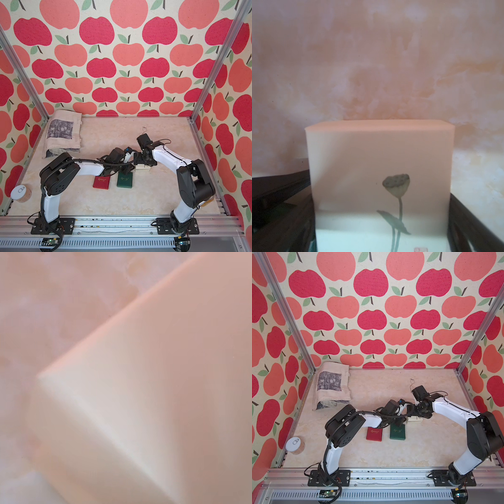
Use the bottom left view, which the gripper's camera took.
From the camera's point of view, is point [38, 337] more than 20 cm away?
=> No
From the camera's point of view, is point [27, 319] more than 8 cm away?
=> Yes
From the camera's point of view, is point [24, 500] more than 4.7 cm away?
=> Yes
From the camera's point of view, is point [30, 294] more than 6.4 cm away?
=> Yes
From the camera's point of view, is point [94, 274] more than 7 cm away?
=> Yes
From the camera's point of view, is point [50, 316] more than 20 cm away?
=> No
